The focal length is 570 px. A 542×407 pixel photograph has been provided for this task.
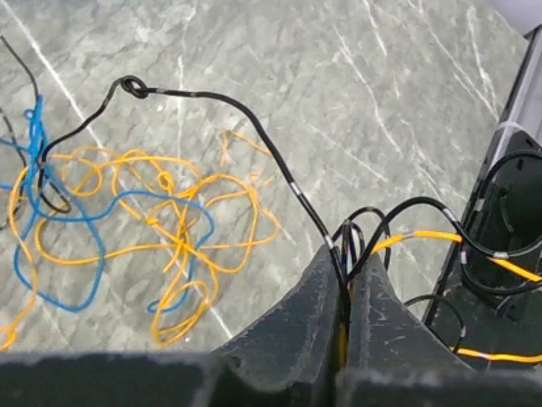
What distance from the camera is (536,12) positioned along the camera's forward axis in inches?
25.48

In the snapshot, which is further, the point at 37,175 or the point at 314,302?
the point at 37,175

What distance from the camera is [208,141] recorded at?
1.357ft

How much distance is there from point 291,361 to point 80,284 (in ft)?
0.963

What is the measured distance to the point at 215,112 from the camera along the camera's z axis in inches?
16.71

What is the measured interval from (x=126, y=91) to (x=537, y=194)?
1.106 ft

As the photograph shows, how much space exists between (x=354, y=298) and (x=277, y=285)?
29.5 cm

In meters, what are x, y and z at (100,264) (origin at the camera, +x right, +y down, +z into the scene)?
(-0.098, 0.036, 0.357)

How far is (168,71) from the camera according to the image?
42.0 cm

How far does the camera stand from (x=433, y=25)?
1.852 feet

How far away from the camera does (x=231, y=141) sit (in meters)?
0.421

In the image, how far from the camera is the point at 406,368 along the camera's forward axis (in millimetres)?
74

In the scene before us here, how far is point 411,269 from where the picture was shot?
44.9 cm

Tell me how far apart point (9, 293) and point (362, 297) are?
0.914ft

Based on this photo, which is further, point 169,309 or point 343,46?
point 343,46

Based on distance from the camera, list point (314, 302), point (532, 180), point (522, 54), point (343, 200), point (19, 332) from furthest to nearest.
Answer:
point (522, 54) > point (532, 180) > point (343, 200) > point (19, 332) > point (314, 302)

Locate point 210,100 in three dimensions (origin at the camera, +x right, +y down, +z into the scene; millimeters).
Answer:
(-42, -75, 426)

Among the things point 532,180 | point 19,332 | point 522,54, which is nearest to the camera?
point 19,332

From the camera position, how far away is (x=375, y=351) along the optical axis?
8.1cm

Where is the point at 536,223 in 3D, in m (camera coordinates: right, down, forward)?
(0.232, 0.018, 0.466)

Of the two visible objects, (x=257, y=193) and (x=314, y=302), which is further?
(x=257, y=193)

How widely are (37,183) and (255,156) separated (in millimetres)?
142

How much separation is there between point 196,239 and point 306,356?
31.1 cm
